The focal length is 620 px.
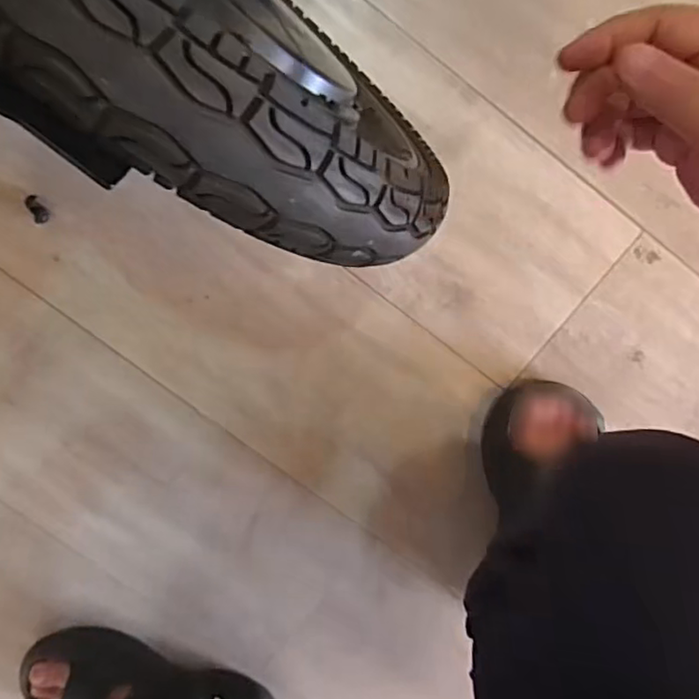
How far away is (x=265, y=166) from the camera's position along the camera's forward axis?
0.221 metres

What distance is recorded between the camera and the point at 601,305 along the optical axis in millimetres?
622

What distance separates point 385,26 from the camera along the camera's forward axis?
1.727 feet

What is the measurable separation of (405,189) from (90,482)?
1.692 ft

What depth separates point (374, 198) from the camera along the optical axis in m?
0.259

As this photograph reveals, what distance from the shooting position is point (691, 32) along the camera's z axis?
0.250 meters

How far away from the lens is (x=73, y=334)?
587 mm

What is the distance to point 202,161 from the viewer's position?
0.698 ft

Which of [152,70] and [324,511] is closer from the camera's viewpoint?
[152,70]

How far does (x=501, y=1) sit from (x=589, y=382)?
367 mm

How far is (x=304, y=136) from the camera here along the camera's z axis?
0.726ft

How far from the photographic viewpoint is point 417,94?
547mm

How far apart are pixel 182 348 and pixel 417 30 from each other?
36.9cm

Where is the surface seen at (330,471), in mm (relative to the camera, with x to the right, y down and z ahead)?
(-20, 120, 649)

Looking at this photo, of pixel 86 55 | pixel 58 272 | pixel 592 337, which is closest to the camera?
pixel 86 55

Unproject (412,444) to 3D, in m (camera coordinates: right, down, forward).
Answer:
(0.061, 0.093, 0.649)

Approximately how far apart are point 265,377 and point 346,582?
23.8 centimetres

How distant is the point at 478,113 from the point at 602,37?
30.1 centimetres

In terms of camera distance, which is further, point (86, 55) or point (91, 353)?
point (91, 353)

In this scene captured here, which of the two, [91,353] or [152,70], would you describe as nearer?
[152,70]

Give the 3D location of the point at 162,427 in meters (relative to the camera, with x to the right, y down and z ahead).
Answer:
(-0.188, 0.076, 0.627)

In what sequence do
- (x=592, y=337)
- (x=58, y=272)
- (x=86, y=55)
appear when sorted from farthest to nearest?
(x=592, y=337) > (x=58, y=272) > (x=86, y=55)

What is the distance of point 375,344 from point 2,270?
1.190 feet
